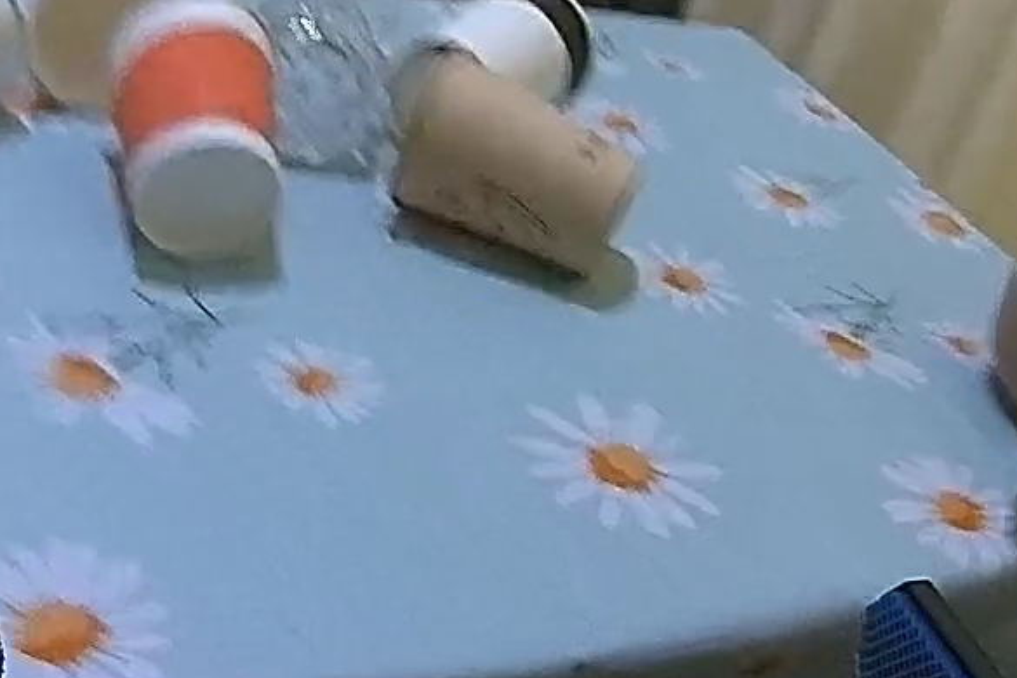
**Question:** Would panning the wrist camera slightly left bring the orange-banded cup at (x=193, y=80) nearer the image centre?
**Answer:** Yes.

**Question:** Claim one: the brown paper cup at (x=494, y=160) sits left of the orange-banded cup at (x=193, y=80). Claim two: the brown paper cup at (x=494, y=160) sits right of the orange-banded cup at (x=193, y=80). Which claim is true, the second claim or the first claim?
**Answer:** The second claim.

